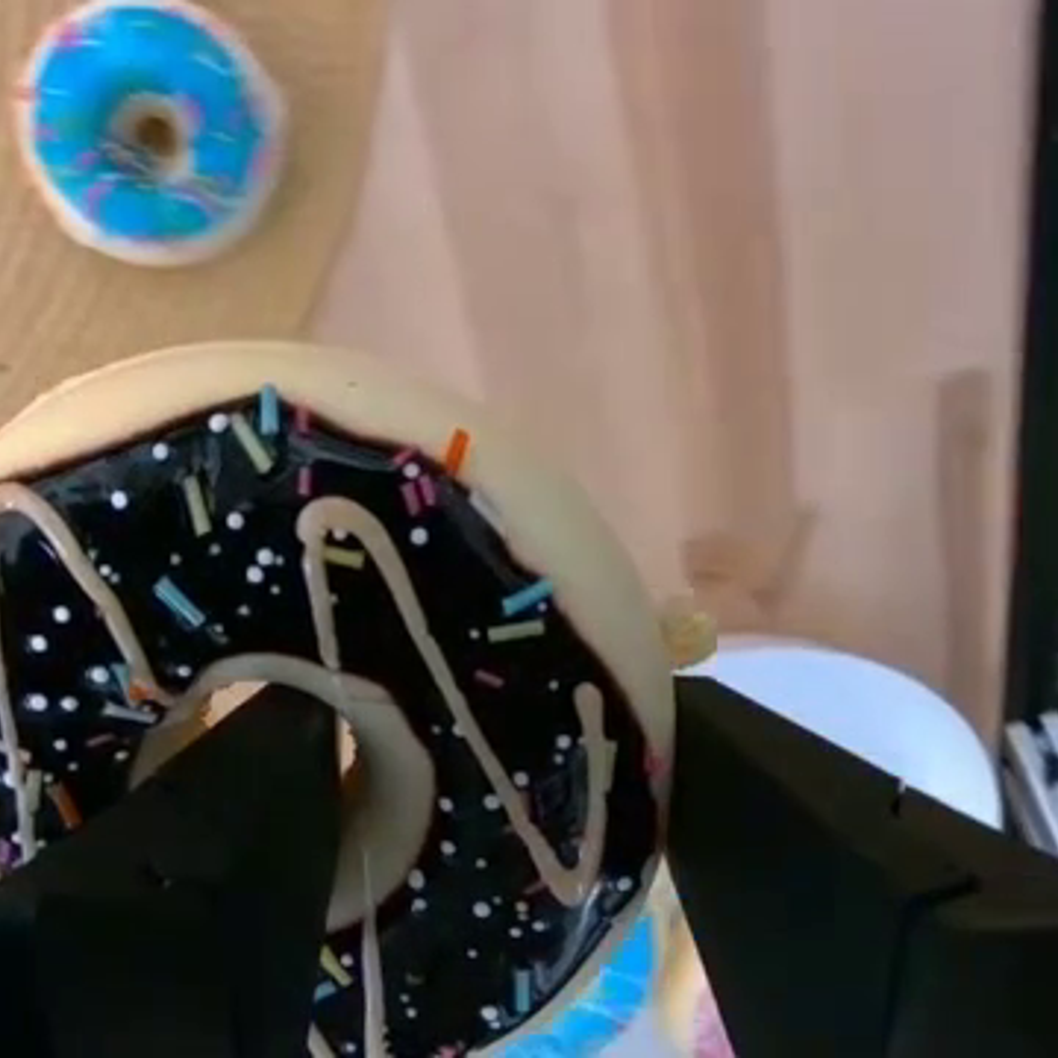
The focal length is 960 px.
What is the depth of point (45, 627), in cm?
8.2
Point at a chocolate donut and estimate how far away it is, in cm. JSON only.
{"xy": [245, 515], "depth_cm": 8.0}
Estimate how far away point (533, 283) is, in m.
0.223
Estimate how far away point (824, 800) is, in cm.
7.2
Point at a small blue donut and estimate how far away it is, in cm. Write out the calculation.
Pixel: (148, 107)
Endpoints: (19, 132), (280, 132)
Apparent size = 280 - 19 = 261 px
True size ~ 4.9 cm
Depth = focal length * true size / apparent size = 960 * 4.9 / 261 = 18.0 cm
